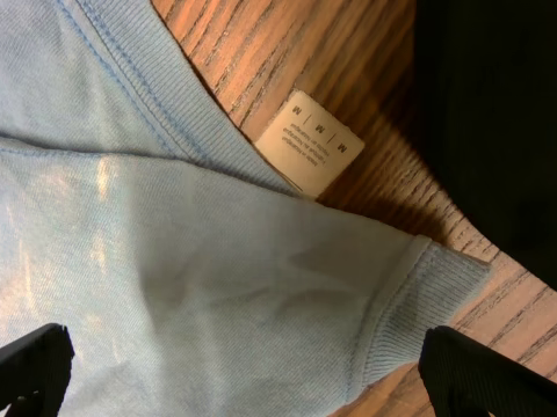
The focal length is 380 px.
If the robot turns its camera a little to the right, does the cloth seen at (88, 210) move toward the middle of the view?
No.
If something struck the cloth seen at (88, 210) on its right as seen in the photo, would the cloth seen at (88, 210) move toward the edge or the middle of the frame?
The edge.
